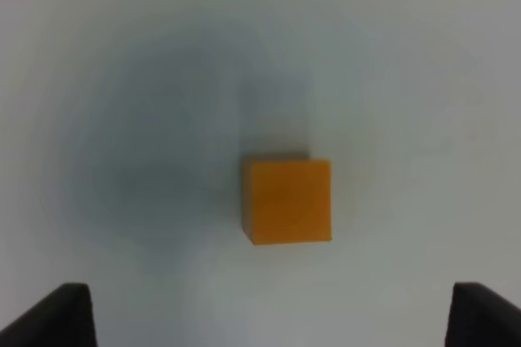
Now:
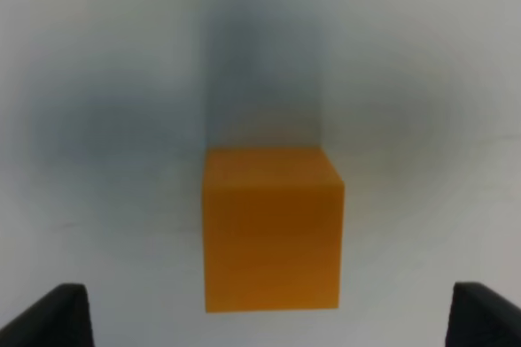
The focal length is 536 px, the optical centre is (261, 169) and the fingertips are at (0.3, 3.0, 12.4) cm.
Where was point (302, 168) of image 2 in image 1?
[301, 159]
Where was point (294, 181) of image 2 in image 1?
[299, 160]
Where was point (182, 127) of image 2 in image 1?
[225, 145]
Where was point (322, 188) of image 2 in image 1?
[317, 164]
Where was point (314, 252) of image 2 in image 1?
[313, 202]
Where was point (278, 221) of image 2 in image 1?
[291, 183]
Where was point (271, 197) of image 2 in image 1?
[287, 168]
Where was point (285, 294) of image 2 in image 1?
[296, 231]
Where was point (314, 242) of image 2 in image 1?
[312, 195]
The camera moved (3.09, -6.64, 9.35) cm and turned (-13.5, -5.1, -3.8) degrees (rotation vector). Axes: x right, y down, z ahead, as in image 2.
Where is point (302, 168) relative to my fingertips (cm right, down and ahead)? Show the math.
Match in image 1: (301, 159)
Lens distortion: small
Without the rotation = (301, 159) rotated by (13.5, 5.1, 3.8) degrees = (357, 33)
Parallax in y = 33 - 168 = -135 px
Pixels from centre = 33 - 169 = -136 px
Depth = (focal length * move down - pixels from centre * move ahead) / parallax = (536 * (-6.64) - (-136) * 9.35) / (-135) = (-3559.04 - (-1271.6)) / (-135) = -2287.44 / (-135) = 16.9 cm
Right of the camera = (x - centre x) * depth / focal length = (302 - 261) * 16.9 / 536 = 1.3 cm
Down from the camera = (y - centre y) * depth / focal length = (168 - 169) * 16.9 / 536 = 0.0 cm
From the fingertips = (right, down, depth) - fingertips = (1.3, 0.0, 16.9) - (0.3, 3.0, 12.4) = (1.0, -3.0, 4.5) cm
Between the fingers? no
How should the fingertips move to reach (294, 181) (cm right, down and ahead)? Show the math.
Match in image 1: (299, 160)
Lens distortion: small
Without the rotation = (299, 160) rotated by (13.5, 5.1, 3.8) degrees = (354, 34)
Parallax in y = 34 - 181 = -147 px
Pixels from centre = 34 - 169 = -135 px
Depth = (focal length * move down - pixels from centre * move ahead) / parallax = (536 * (-6.64) - (-135) * 9.35) / (-147) = (-3559.04 - (-1262.25)) / (-147) = -2296.79 / (-147) = 15.6 cm
Right of the camera = (x - centre x) * depth / focal length = (294 - 261) * 15.6 / 536 = 1.0 cm
Down from the camera = (y - centre y) * depth / focal length = (181 - 169) * 15.6 / 536 = 0.3 cm
From the fingertips = (right, down, depth) - fingertips = (1.0, 0.3, 15.6) - (0.3, 3.0, 12.4) = (0.7, -2.7, 3.2) cm
Between the fingers? no
